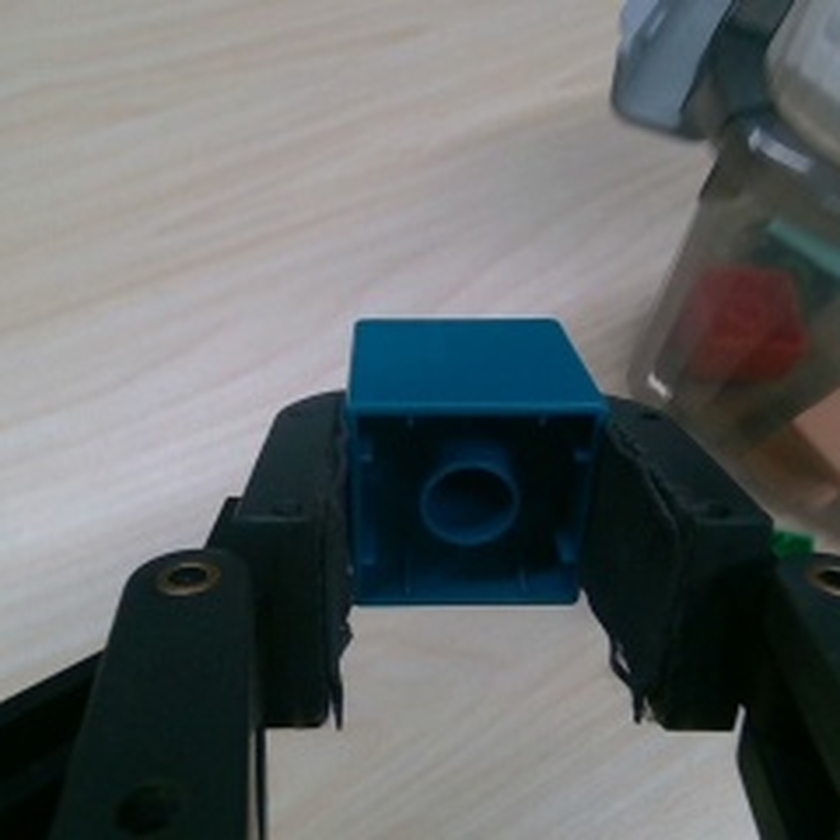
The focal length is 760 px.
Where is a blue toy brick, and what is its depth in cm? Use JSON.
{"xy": [477, 411], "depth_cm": 9.2}
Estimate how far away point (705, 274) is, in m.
0.181
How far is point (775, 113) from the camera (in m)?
0.138
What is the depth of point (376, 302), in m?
0.272
